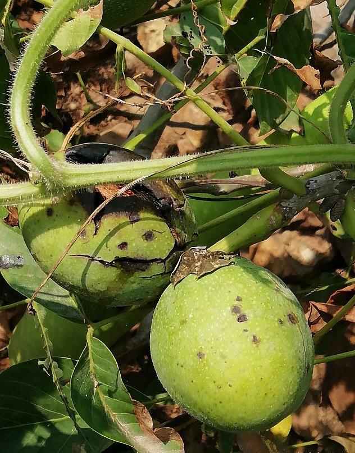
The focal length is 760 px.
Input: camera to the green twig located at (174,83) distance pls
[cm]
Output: 22.1
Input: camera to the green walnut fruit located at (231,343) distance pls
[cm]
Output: 18.6
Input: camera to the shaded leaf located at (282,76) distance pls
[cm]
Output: 23.8
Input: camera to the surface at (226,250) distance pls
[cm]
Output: 21.2
